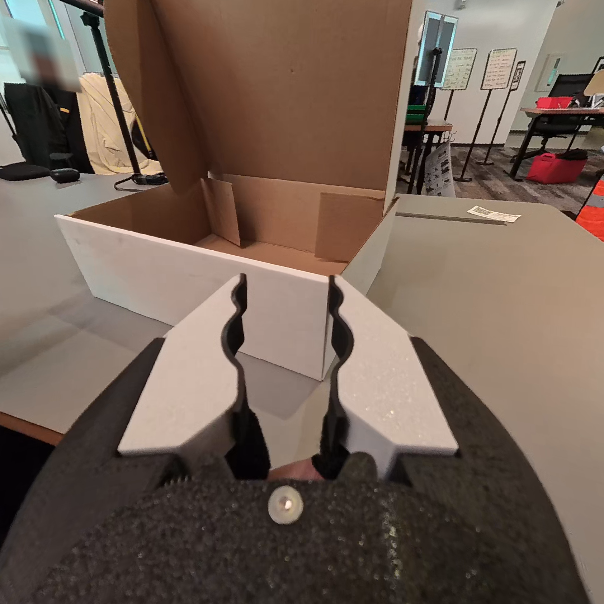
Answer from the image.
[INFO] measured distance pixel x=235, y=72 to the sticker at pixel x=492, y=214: 56.2 cm
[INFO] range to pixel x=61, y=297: 35.4 cm
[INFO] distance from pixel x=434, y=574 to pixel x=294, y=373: 22.4 cm
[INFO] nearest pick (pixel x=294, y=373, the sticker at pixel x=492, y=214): pixel x=294, y=373
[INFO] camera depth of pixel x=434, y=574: 4.2 cm
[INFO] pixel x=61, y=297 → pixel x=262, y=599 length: 43.7 cm
